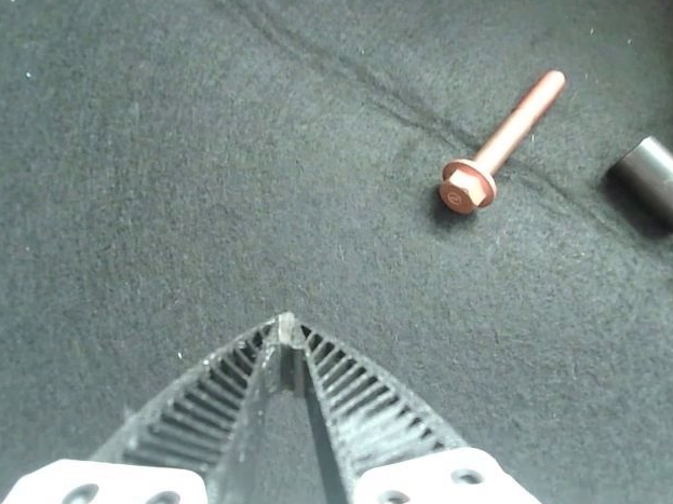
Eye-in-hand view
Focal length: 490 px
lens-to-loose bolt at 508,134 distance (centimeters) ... 17.1
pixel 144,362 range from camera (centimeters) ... 14.6
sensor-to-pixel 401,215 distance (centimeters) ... 16.7
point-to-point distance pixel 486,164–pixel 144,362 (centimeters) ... 12.5
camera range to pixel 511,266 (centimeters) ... 16.5
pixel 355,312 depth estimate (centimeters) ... 15.6
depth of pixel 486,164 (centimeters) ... 16.5
